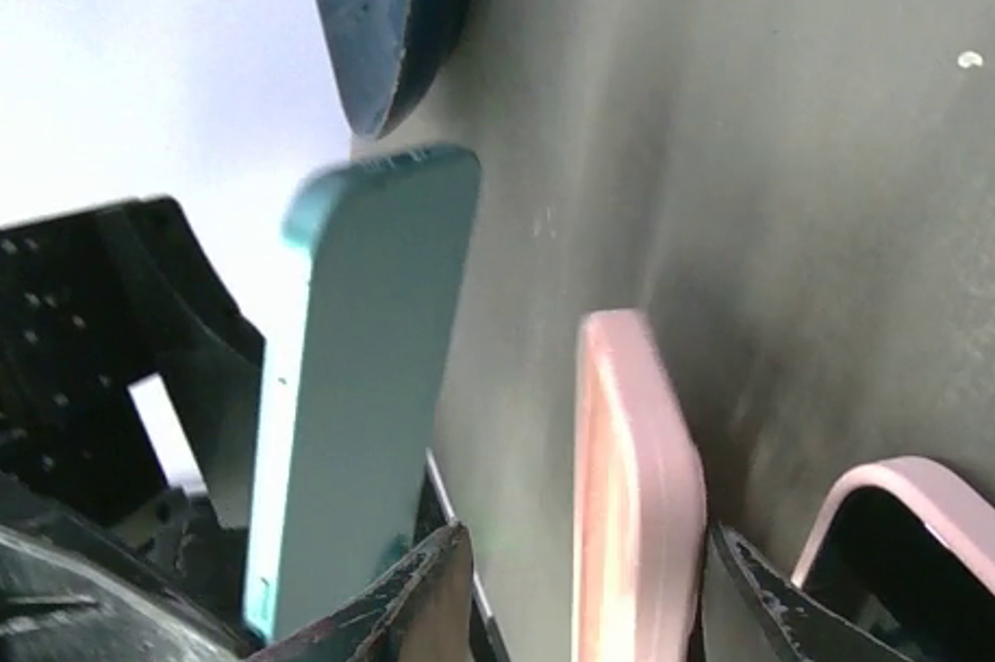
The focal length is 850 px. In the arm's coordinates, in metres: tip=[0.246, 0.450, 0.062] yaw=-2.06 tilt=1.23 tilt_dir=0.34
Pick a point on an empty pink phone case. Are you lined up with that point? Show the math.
Empty pink phone case: pixel (641, 552)
Spot straight below the gripper: (793, 512)
Error right in the image ≈ 0.022 m (as if seen from straight overhead; perspective puts the point's pixel left of the landing spot)
Error up in the image ≈ 0.006 m (as if seen from straight overhead; perspective puts the point's pixel below the landing spot)
Image right, in the arm's axes = (cos(yaw), sin(yaw)) = (cos(-2.06), sin(-2.06)) = (-0.470, -0.883)
Image up, in the arm's axes = (-sin(yaw), cos(yaw)) = (0.883, -0.470)
Move = error right * image right + error up * image up = 0.022 * (-0.470, -0.883) + 0.006 * (0.883, -0.470) = (-0.005, -0.022) m
Target = tip + move = (0.246, 0.450) + (-0.005, -0.022) = (0.241, 0.428) m
Distance to move = sqrt((-0.005)^2 + (-0.022)^2) = 0.023 m
Lined up (within 0.02 m)? 0.023 >= 0.02, so no
